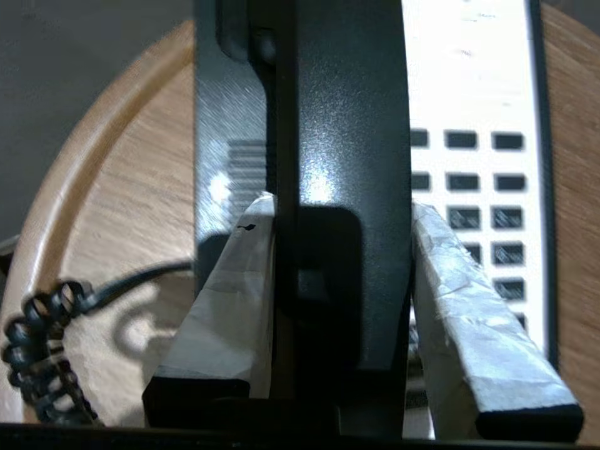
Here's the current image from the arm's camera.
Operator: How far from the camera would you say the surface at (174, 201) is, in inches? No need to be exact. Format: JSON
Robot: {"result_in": 7}
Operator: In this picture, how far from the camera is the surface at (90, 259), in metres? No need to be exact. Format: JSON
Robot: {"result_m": 0.18}
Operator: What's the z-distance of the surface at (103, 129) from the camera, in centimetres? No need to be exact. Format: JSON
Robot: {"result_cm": 18}
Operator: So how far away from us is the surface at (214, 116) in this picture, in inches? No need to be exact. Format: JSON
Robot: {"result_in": 6}
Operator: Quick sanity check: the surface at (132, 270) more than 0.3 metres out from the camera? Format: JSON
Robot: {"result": false}
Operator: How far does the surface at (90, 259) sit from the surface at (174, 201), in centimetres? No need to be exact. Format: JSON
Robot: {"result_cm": 4}
